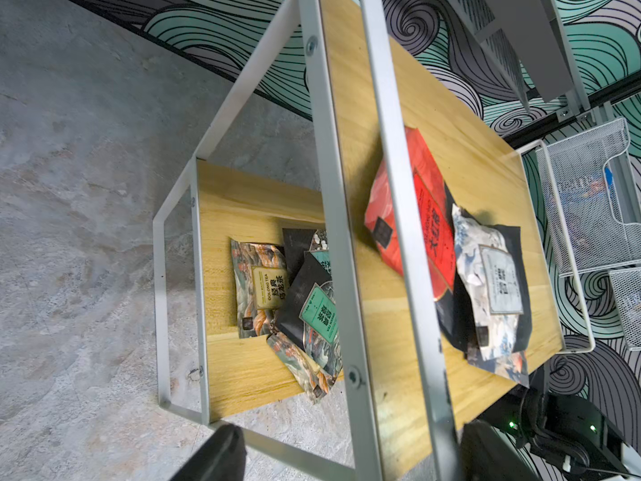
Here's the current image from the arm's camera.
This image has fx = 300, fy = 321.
Prompt: Determine if the oolong sachet near x=259, y=290 is positioned left of the end effector.
[a] No [b] Yes
Response: [b]

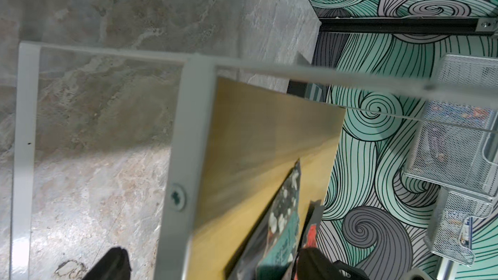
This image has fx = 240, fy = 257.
Prompt: Determine if the teal tea bag near x=283, y=231 is positioned left of the end effector.
[a] No [b] Yes
Response: [a]

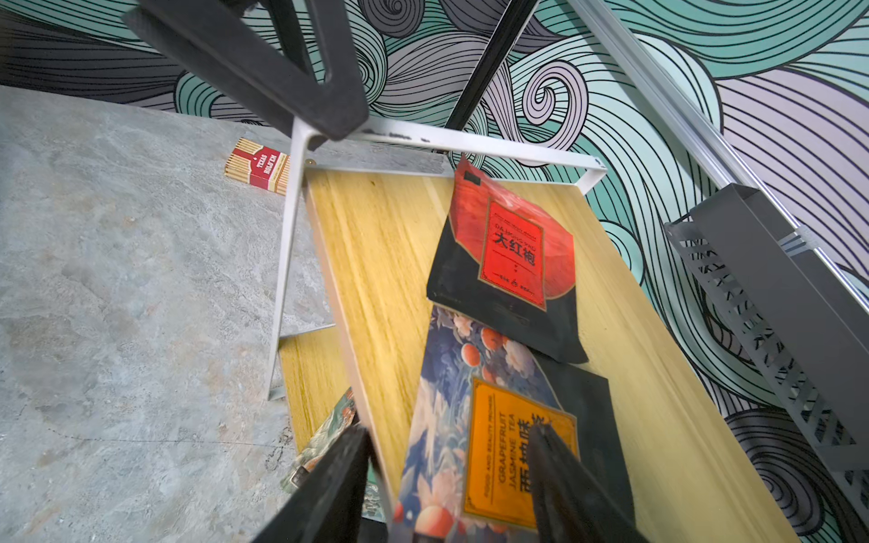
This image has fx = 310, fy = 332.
Prompt: Determine if the red tea bag near x=512, y=254 is positioned left of the end effector.
[a] No [b] Yes
Response: [a]

